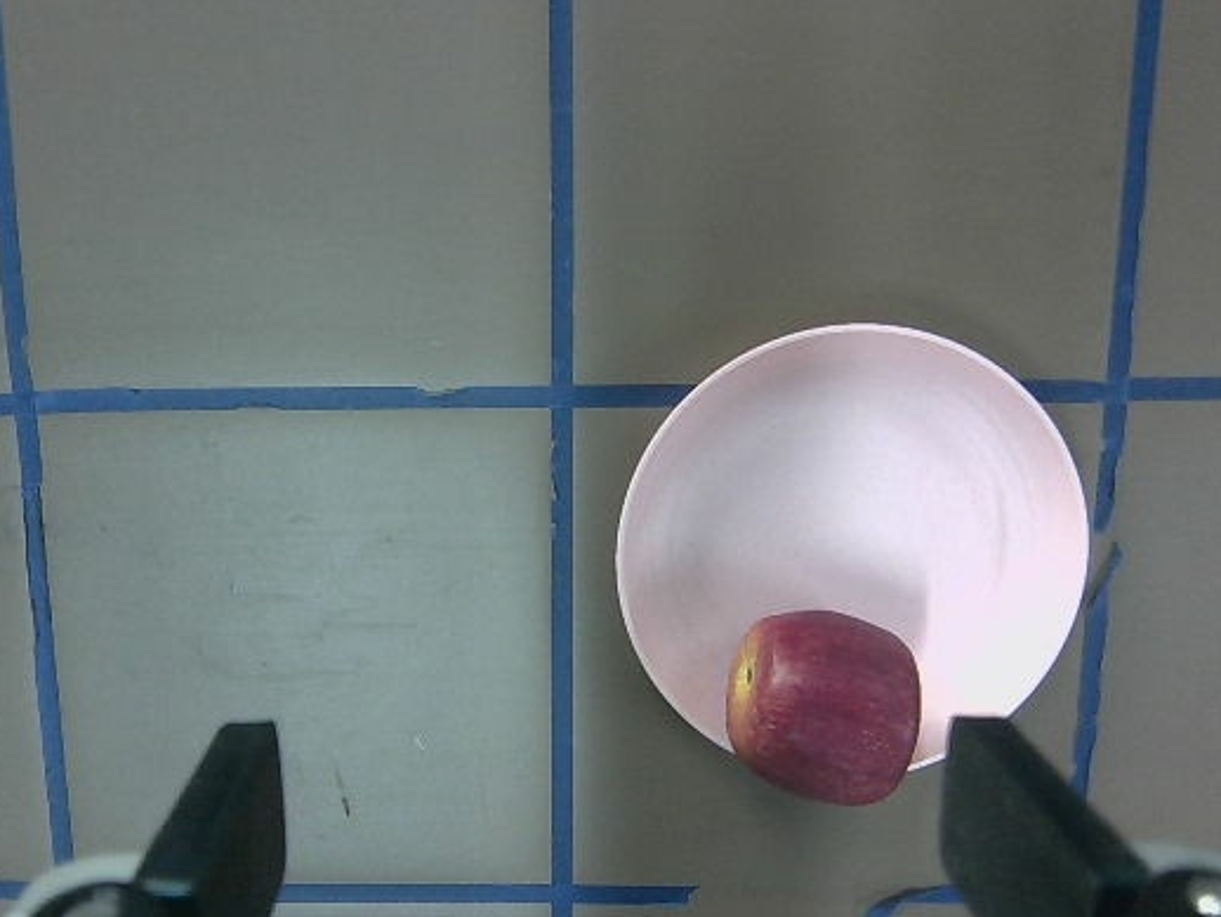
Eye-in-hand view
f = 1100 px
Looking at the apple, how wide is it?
~7.5 cm
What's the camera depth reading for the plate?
~48.0 cm
